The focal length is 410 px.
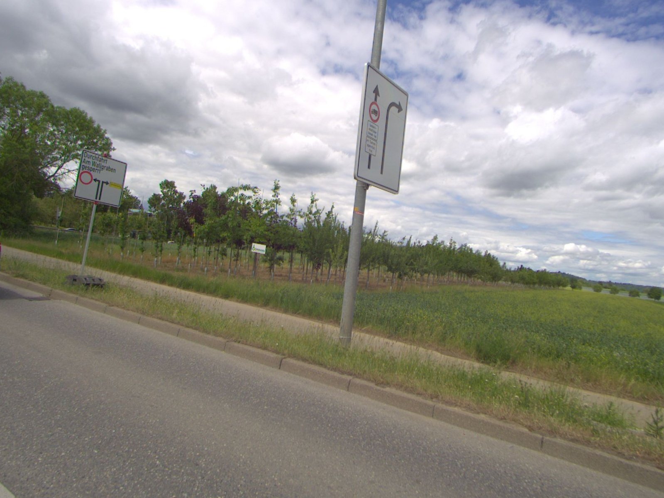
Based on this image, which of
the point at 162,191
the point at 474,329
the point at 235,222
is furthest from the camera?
the point at 162,191

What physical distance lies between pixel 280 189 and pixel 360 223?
7.11 m

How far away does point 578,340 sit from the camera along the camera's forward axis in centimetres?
1323

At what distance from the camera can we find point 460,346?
37.8 feet

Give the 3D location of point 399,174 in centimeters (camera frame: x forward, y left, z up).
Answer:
(668, -109, 116)

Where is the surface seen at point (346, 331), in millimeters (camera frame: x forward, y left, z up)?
(12678, -447, -2485)

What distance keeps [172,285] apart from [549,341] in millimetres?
14903

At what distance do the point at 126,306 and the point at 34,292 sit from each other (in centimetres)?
291

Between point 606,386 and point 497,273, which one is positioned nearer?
point 606,386

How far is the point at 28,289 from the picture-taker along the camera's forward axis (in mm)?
8894

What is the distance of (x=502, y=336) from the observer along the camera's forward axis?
11.4 meters

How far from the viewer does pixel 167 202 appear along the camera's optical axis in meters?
63.7

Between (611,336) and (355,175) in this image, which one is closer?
(355,175)

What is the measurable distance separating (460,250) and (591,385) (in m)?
58.1

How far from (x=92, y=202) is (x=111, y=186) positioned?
60 centimetres

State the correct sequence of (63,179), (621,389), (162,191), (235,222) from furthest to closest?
(162,191) → (63,179) → (235,222) → (621,389)

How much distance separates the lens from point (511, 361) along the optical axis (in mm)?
10615

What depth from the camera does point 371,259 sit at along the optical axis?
2978 cm

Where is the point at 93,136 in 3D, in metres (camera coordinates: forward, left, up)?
(36.46, 20.95, 9.51)

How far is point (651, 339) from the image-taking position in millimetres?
15261

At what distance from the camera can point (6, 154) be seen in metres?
29.9

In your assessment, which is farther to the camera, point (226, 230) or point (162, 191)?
point (162, 191)

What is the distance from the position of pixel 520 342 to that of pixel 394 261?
59.5 ft
